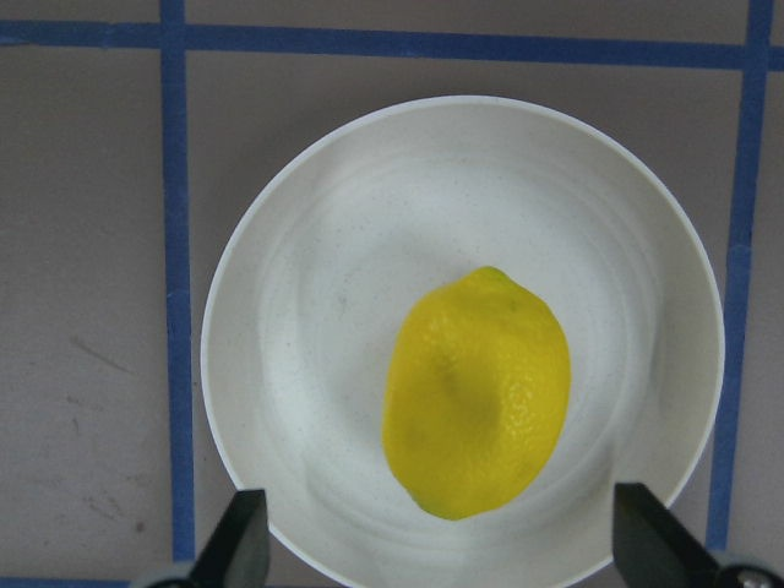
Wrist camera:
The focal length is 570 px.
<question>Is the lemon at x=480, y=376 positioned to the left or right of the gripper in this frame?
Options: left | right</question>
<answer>right</answer>
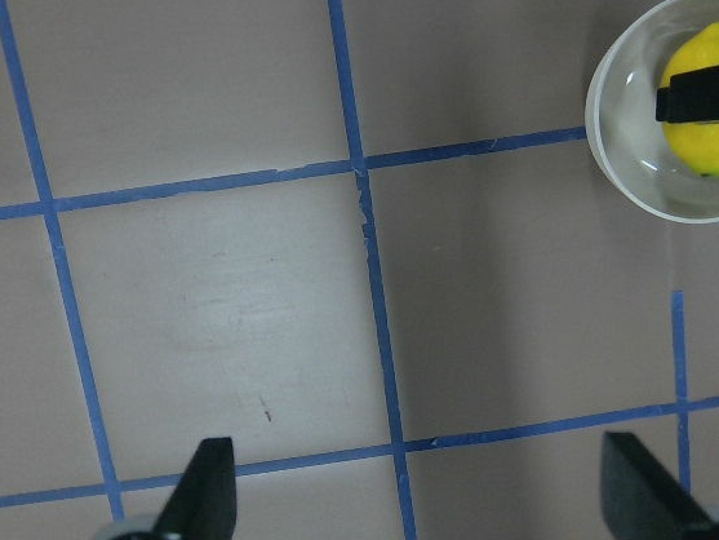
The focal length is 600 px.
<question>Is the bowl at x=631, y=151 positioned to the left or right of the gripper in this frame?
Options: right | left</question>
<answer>right</answer>
